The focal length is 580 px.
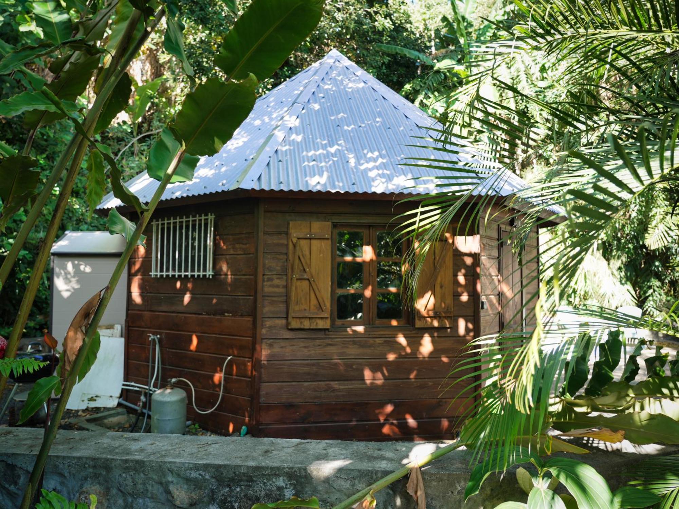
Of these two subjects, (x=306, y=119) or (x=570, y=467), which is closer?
(x=570, y=467)

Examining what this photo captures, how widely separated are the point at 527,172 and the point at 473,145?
1001cm

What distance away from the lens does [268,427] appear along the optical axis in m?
6.23

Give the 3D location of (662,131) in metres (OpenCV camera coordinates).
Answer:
(1.19, -0.45, 2.13)

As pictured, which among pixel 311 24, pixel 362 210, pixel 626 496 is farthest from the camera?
pixel 362 210

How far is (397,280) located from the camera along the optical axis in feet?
22.0

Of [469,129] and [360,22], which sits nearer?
[469,129]

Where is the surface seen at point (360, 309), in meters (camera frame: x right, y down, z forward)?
(0.23, 0.63, 6.59)

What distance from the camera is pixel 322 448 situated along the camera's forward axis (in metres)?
3.58

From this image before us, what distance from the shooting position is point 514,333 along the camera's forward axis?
2.62 meters

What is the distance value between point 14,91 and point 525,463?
878 centimetres

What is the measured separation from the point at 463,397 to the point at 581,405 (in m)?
4.19

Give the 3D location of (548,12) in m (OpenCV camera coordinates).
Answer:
(1.15, -1.33, 3.17)

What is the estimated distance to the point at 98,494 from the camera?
340 cm

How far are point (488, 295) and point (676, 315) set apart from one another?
360 cm

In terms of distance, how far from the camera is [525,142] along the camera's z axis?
349cm

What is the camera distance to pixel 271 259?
6.37 metres

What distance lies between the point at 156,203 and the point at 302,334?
377cm

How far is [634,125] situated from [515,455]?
161 centimetres

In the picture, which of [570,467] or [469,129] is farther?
[469,129]

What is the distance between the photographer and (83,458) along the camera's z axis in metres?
3.43

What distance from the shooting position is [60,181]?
11.1 meters

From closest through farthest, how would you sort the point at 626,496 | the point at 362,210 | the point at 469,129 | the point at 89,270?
1. the point at 626,496
2. the point at 469,129
3. the point at 362,210
4. the point at 89,270
